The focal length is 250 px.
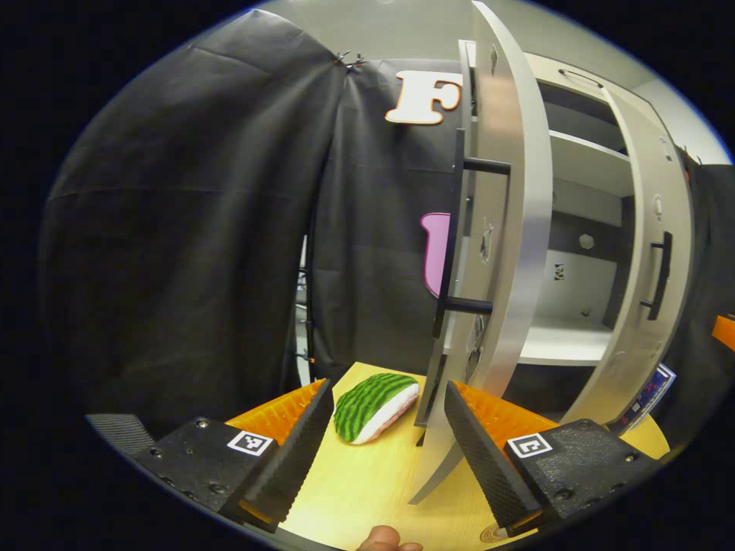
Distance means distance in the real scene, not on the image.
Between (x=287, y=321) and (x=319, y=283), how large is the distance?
0.166m

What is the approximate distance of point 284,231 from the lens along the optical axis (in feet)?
1.997

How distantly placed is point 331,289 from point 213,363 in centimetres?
43.1

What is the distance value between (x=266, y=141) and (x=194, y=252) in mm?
327

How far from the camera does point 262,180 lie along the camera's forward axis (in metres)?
0.497

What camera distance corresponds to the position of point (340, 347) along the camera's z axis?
804mm

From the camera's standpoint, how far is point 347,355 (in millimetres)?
823

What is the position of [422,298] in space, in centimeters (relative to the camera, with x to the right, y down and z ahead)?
(16.4, 7.7, 71.9)

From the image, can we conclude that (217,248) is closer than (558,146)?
No

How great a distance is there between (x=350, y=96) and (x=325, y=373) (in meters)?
1.146

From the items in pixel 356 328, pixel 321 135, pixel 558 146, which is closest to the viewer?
pixel 558 146

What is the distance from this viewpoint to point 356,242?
0.757 meters

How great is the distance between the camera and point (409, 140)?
649 mm

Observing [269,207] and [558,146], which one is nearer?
[558,146]

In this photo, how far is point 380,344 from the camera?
31.17 inches

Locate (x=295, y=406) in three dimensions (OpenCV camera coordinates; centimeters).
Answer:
(-3.6, 7.1, 9.9)

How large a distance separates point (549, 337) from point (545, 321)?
0.136 m

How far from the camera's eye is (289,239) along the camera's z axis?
0.634m

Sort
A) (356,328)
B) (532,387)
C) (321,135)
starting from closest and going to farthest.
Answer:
(532,387) → (321,135) → (356,328)

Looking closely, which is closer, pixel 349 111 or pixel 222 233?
pixel 222 233

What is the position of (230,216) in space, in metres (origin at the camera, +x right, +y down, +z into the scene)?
(-0.291, -0.138, 0.444)

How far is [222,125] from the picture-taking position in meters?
0.347

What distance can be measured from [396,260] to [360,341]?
13.37 inches
